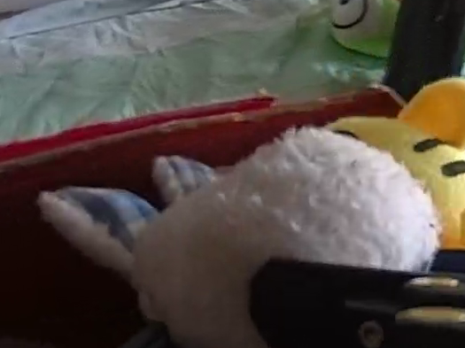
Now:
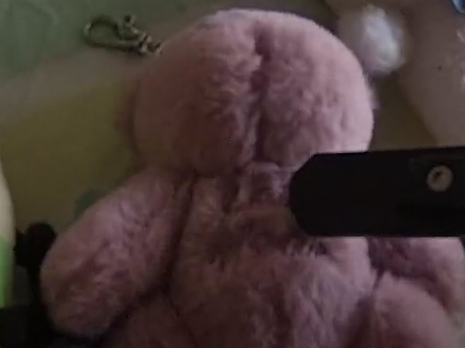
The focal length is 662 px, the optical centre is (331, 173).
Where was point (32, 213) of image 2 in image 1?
out of view
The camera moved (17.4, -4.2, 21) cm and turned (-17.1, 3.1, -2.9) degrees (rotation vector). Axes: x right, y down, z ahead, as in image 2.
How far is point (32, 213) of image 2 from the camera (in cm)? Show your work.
Match in image 1: out of view, so can't triangulate
Estimated depth ≈ 17.5 cm
